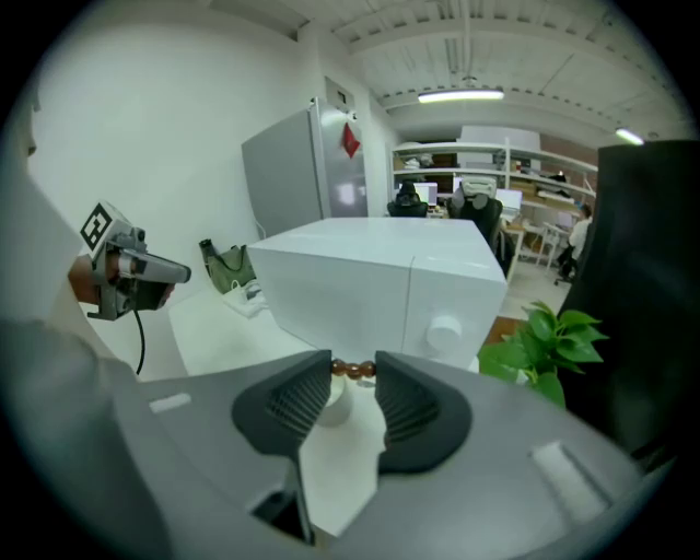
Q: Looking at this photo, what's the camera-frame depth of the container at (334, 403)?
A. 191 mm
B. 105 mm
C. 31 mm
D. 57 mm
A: A.
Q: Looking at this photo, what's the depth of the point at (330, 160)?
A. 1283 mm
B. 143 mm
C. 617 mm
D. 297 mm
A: C.
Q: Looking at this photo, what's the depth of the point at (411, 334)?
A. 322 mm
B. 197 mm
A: B.
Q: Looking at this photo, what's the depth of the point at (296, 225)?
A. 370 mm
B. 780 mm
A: B.
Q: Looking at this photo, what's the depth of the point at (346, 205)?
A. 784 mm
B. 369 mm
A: A.
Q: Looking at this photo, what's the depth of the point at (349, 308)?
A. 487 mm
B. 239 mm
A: B.
